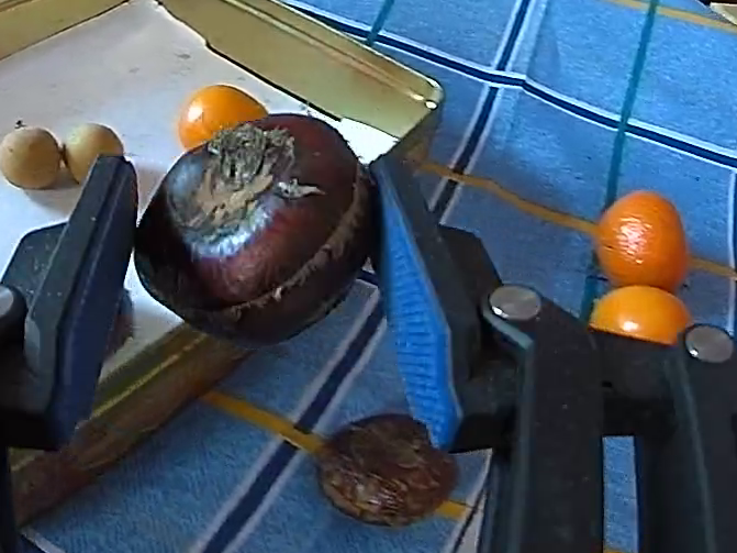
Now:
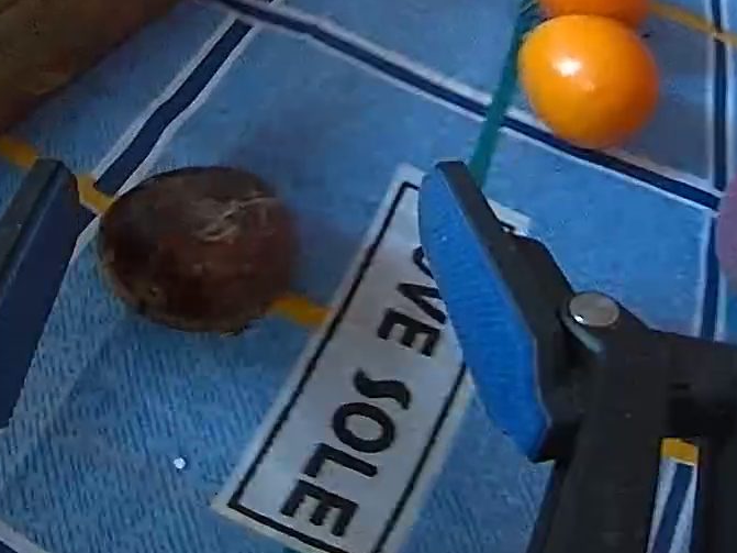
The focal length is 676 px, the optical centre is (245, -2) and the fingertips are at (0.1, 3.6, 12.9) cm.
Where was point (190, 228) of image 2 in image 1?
[393, 460]
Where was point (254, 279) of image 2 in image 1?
[435, 491]
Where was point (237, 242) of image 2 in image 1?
[426, 468]
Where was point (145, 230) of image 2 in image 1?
[362, 463]
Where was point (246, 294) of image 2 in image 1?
[426, 500]
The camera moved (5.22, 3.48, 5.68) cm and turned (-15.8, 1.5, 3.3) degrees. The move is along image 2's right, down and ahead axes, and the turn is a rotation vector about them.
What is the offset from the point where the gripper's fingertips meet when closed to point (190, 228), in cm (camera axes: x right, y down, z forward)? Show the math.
Same point in image 1: (393, 460)
Lens distortion: too large to triangulate
Depth by eye ≈ 12.3 cm
Right of the camera ≈ -1.0 cm
Down from the camera ≈ 4.4 cm
From the fingertips = (right, down, depth) - fingertips = (-1.0, 4.4, 12.3) - (0.1, 3.6, 12.9) = (-1.1, 0.8, -0.6) cm
Would the fingertips close on that exact spot? yes
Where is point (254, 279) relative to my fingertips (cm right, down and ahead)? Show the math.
Same point in image 1: (435, 491)
Lens distortion: too large to triangulate
Depth by eye ≈ 11.5 cm
Right of the camera ≈ 0.2 cm
Down from the camera ≈ 5.1 cm
From the fingertips = (right, down, depth) - fingertips = (0.2, 5.1, 11.5) - (0.1, 3.6, 12.9) = (0.1, 1.5, -1.4) cm
Would the fingertips close on that exact spot? maybe
